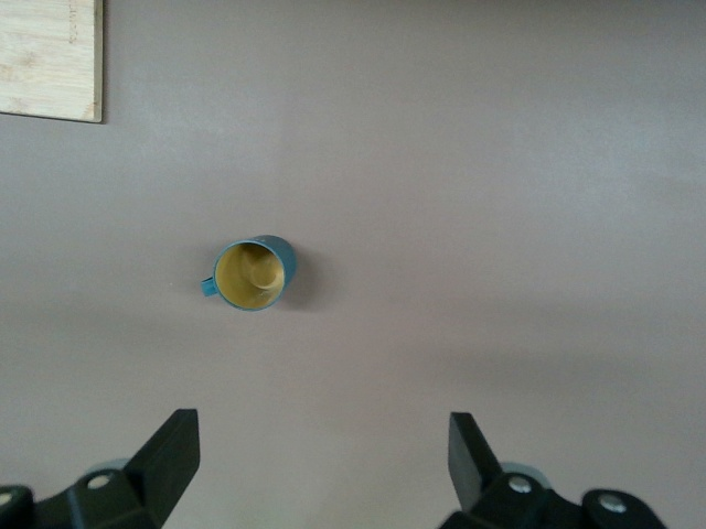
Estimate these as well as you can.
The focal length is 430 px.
**The cup at column 254, row 269: lateral and vertical shift needed to align the TCP?**
Left by 12.1 centimeters, then up by 0.8 centimeters

**Approach-axis distance from fingertips to the cup at column 254, row 269, please.**
Around 41.4 centimeters

